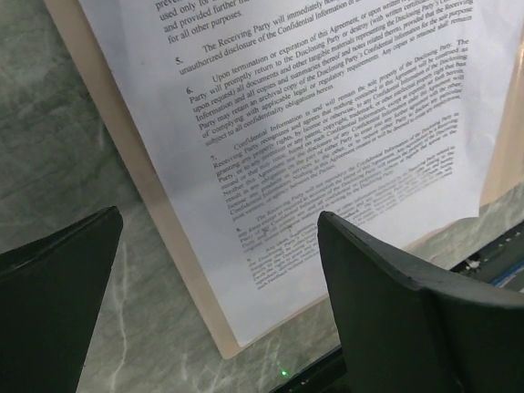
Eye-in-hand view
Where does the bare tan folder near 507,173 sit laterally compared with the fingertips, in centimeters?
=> Right: 23.8 centimeters.
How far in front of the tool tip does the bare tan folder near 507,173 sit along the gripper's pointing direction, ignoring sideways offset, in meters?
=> About 0.114 meters.
